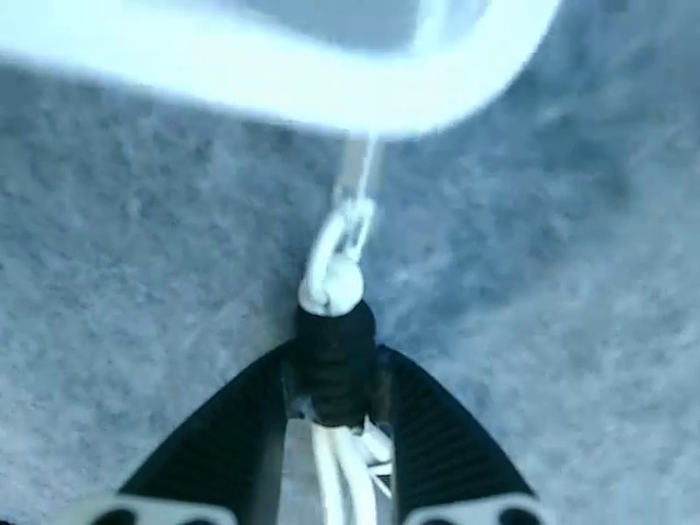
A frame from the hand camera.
The picture puts pixel (114, 73) at a depth of 9.2 cm.
Seen from the camera, of pixel (520, 382) and pixel (458, 42) the further one is pixel (520, 382).
Pixel (634, 409) sits 12.1 cm from the camera.
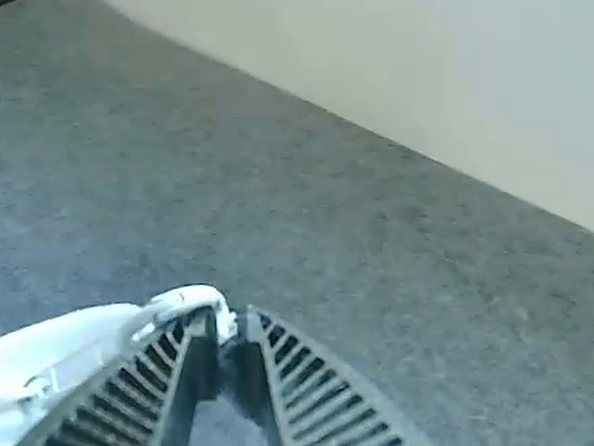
The picture puts pixel (242, 235) at a depth of 49.0 cm.
Seen from the camera, of pixel (49, 433) and pixel (74, 284) the further one is pixel (74, 284).
Pixel (385, 296) sits 45.0 cm from the camera.
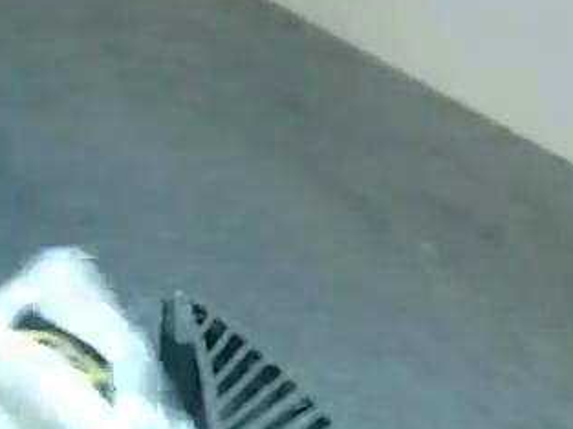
The picture puts pixel (94, 426) at a depth of 9.4 cm.
Seen from the camera, of pixel (486, 325) and pixel (548, 88) the further one is pixel (548, 88).
Pixel (291, 13) sits 47.9 cm from the camera.
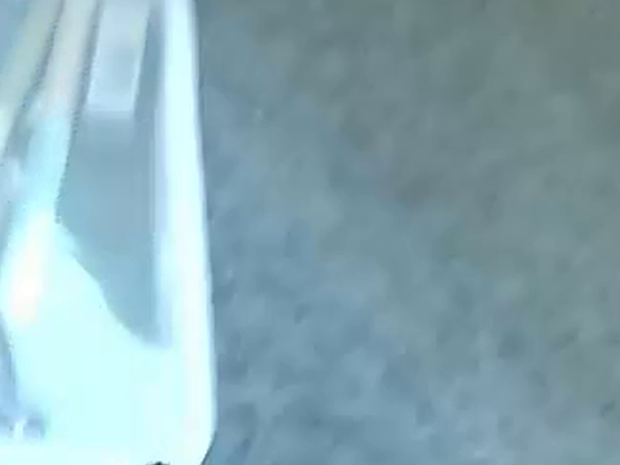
The picture puts pixel (121, 301) at a depth of 25.8 cm.
Pixel (534, 247) sits 32.9 cm from the camera.
